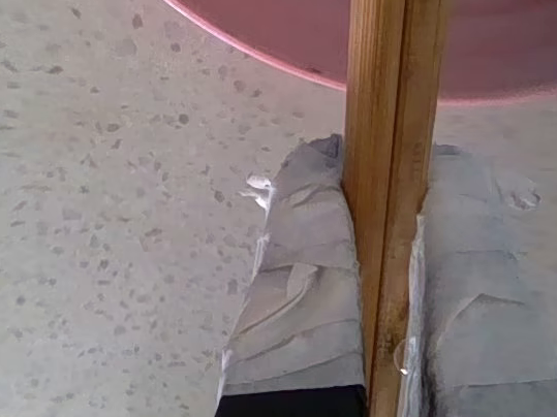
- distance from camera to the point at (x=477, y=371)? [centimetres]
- The distance between the lens and the point at (x=477, y=371) is 8.5 centimetres.
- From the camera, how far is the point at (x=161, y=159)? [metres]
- The estimated depth of the point at (x=161, y=159) from the camera is 0.193 metres.
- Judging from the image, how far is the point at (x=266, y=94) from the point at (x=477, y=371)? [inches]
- From the point at (x=266, y=94) to the point at (x=477, y=371) it is 4.6 inches.
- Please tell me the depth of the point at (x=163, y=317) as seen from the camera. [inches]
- In camera coordinates, the point at (x=163, y=317) has a depth of 8.8 inches.
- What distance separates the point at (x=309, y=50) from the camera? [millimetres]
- From the viewpoint of this photo, the point at (x=309, y=50) is 154 millimetres away.
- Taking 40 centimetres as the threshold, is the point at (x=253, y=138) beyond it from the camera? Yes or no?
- no
